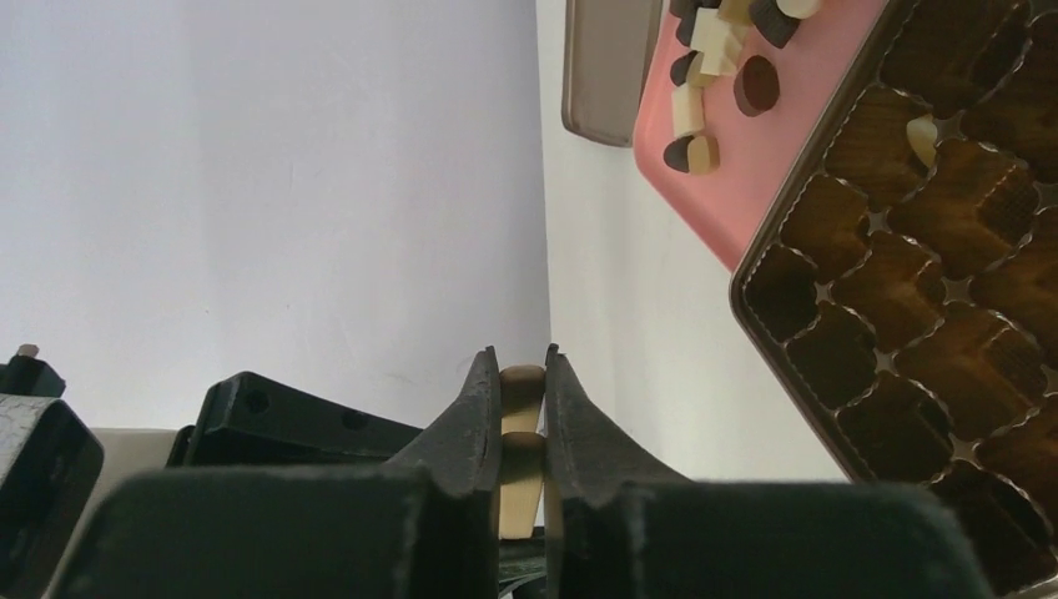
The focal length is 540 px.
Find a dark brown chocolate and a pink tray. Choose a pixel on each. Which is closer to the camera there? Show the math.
Dark brown chocolate: pixel (759, 77), depth ≈ 33.2 cm
Pink tray: pixel (721, 200), depth ≈ 39.4 cm
Comparison: 33.2 < 39.4
Closer to the camera: dark brown chocolate
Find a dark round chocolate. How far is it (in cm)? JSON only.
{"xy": [678, 161], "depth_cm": 41.9}
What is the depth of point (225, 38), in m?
0.670
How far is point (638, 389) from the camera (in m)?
0.540
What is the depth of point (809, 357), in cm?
27.0
